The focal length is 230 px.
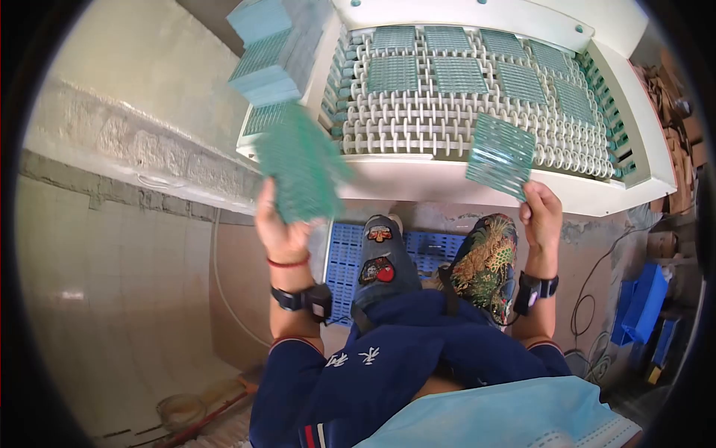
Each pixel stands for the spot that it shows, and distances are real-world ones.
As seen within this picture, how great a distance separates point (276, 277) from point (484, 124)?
0.393 meters

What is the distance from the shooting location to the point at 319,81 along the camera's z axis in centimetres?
37.1

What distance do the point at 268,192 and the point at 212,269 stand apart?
2.047 m

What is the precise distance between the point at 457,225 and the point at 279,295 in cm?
108.5

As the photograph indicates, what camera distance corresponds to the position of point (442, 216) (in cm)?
124.9

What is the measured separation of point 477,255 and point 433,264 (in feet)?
2.205

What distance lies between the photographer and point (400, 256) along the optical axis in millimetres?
629

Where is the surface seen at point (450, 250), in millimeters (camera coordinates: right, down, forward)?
(456, 133, 1175)

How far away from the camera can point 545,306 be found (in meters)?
0.287

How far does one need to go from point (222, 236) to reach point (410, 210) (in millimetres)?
1586

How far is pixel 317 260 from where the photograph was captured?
143.1 cm

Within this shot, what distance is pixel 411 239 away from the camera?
1.265m

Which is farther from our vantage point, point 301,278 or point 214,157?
point 214,157

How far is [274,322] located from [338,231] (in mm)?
1037

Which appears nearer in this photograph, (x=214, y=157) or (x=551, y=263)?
(x=551, y=263)

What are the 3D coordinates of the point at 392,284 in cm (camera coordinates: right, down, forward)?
(6.6, 14.2, 54.9)

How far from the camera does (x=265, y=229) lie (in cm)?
27.8

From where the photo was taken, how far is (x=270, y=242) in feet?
0.958

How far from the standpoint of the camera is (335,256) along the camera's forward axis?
1.369m

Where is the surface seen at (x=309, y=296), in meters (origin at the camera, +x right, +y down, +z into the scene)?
(-0.086, 0.108, 0.334)
